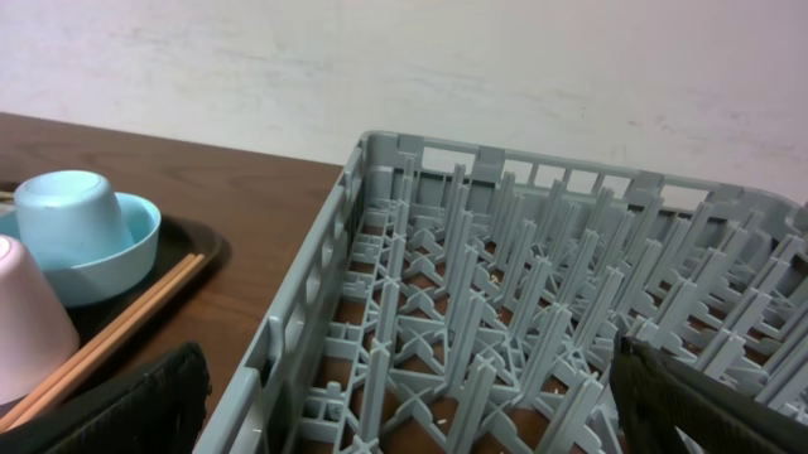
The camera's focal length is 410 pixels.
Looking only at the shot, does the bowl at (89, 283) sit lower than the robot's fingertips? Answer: no
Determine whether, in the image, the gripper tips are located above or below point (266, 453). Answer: above
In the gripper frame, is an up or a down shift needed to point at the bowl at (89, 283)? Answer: down
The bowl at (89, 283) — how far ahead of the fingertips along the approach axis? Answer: 18.0 cm
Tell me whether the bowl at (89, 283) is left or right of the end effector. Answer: left
